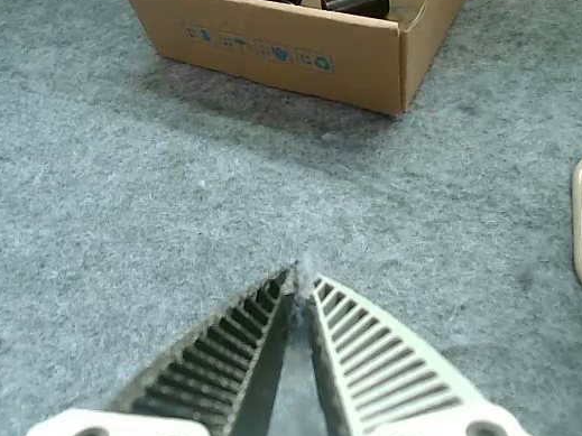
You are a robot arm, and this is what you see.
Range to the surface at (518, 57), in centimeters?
Somewhere near 24.4 cm.
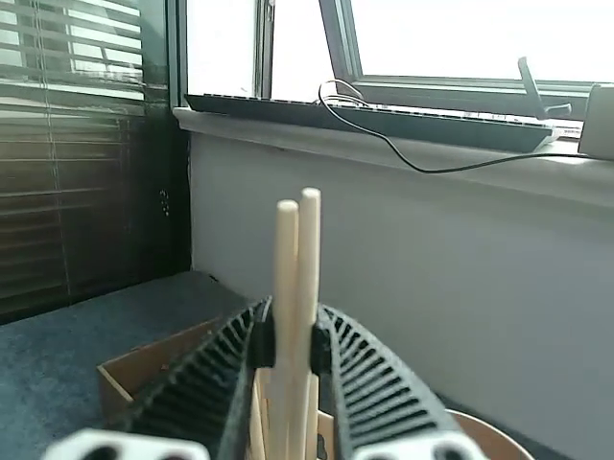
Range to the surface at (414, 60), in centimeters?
Somewhere near 79.6 cm.
